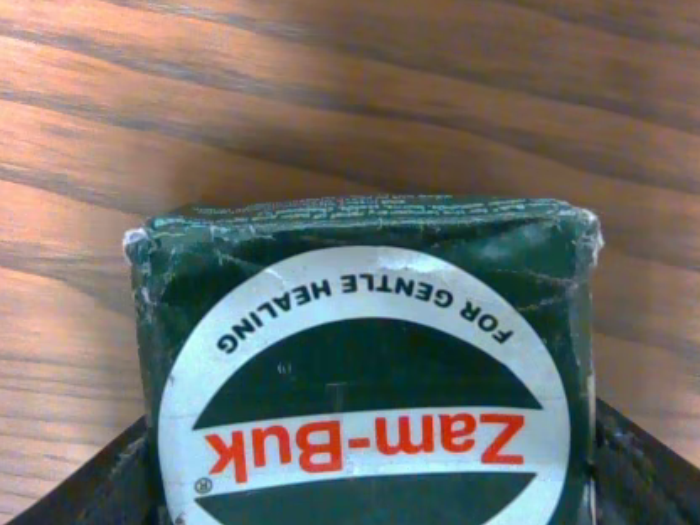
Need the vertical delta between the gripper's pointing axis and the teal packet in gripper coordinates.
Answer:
The teal packet is 25 mm up.
